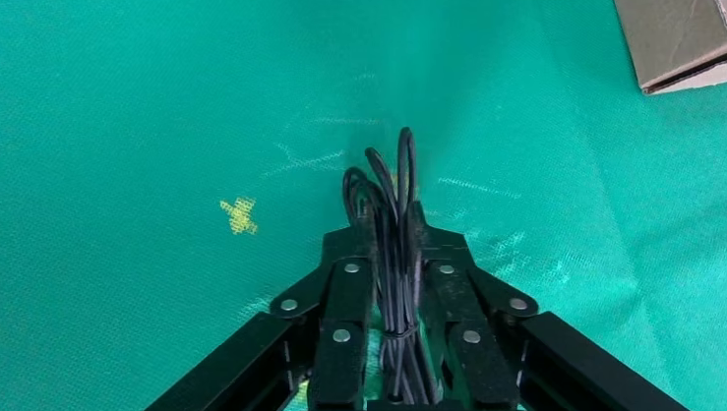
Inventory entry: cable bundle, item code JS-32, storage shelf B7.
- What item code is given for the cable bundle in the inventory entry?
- The item code for the cable bundle is JS-32.
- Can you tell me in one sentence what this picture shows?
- A black gripper is seen from above with a bundle of dark cable between its jaws, over a green fabric surface with a yellow mark, pale scuffs and the corner of a brown box-like object.
- Checking: how far is pixel (506, 26) from my camera right now?
- Approximately 196 mm.
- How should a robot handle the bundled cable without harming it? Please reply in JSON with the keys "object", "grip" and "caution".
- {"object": "bundled dark cable", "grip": "hold it around the gathered middle with light, even pressure", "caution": "avoid pinching hard, bending sharply or snagging the loose loops"}
- Am I right that pixel (110, 314) is closer to the camera than pixel (436, 58), or not? Write 1 for yes and 0 for no.
- 1
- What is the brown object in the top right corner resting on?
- The green fabric surface
- Relative to the camera, is pixel (624, 19) nearer than pixel (566, 371)? Write 1 for yes and 0 for no.
- 0
- What's the z-distance of the box located at (699, 27) from the camera?
- 173 mm, roughly.
